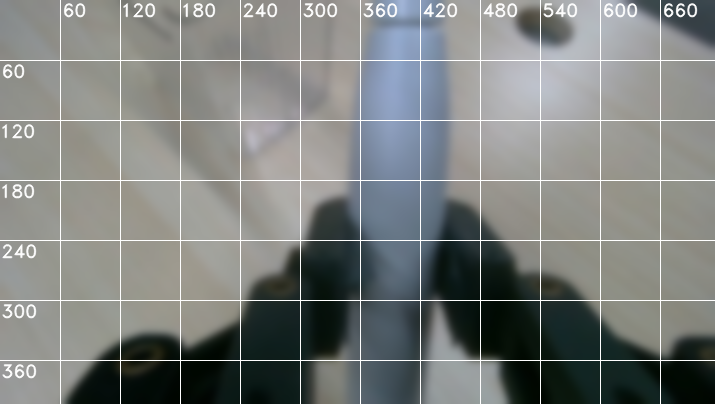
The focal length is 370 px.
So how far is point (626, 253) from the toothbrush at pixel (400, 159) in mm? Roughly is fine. 216 mm
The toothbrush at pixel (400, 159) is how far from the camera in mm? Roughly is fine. 81 mm
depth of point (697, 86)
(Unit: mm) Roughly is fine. 291 mm
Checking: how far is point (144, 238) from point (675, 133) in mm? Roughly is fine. 370 mm
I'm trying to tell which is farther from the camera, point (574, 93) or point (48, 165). point (574, 93)
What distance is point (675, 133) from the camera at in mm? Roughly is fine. 268 mm
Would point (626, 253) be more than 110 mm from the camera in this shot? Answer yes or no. yes
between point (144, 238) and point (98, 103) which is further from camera point (98, 103)
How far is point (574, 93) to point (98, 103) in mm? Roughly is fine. 347 mm
